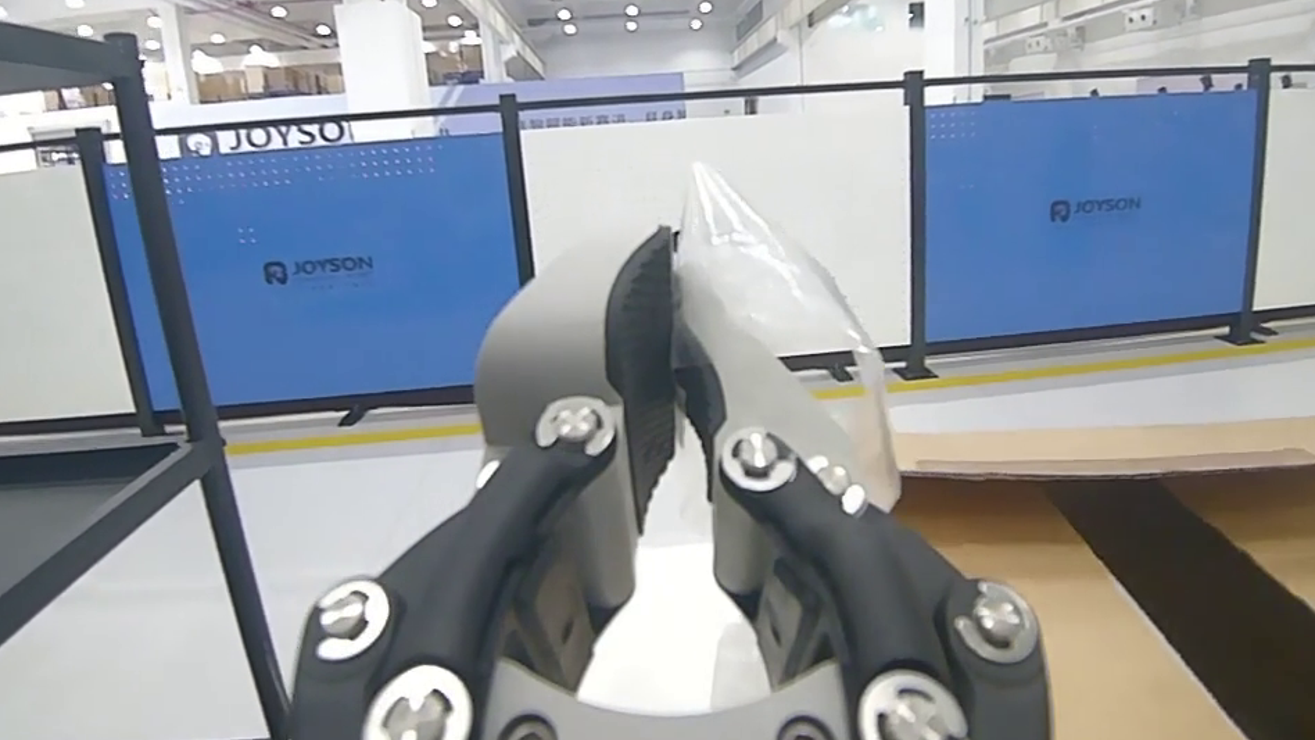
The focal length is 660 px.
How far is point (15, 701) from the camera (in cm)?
118.3
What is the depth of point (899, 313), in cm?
256.9
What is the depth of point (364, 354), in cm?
242.3
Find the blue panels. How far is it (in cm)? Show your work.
Pixel: (1093, 274)
Endpoints: (1084, 97), (1096, 330)
Size in the image = sqrt((1096 - 1084)^2 + (330 - 97)^2) = 233 px
True size ≈ 91.2 cm
Depth = focal length * true size / size in the image = 660 * 91.2 / 233 = 258.3 cm
